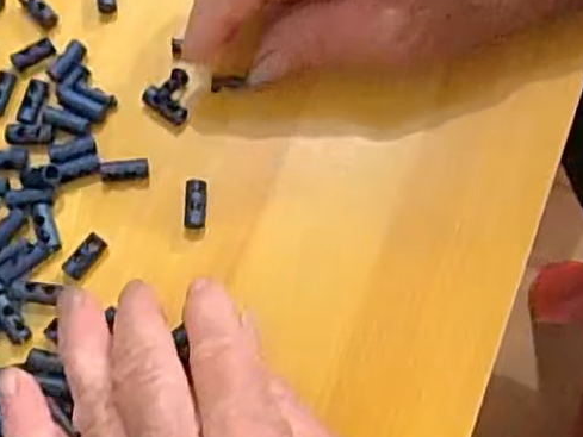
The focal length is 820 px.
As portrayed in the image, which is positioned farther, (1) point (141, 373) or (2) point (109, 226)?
(2) point (109, 226)

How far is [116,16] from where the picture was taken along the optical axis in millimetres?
339

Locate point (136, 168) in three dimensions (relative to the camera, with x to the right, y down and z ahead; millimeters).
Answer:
(-60, -19, 315)

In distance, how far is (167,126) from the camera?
1.066 ft

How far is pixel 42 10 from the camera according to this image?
1.105 ft

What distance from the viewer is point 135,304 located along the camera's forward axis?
26.7 cm

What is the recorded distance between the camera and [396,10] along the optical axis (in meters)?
0.29

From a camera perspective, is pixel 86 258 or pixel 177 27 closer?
pixel 86 258

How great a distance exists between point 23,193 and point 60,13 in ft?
0.27

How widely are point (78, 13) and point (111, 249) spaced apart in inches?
4.03

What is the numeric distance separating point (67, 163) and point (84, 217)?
2.2 centimetres

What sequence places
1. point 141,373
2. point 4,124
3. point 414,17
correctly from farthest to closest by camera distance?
point 4,124, point 414,17, point 141,373

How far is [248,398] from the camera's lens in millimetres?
232

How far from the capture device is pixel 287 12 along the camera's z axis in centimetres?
30.3

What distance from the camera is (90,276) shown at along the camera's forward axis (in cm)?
30.6

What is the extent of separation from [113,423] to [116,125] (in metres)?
0.13

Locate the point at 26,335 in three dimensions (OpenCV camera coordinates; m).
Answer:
(-0.097, 0.043, 0.297)

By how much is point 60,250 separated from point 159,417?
106 mm

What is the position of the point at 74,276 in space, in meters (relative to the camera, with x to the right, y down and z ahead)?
(-0.080, 0.022, 0.302)

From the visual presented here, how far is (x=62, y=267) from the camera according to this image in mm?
304

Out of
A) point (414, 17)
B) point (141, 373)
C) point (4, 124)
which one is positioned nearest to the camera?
point (141, 373)

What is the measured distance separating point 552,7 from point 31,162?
206 millimetres
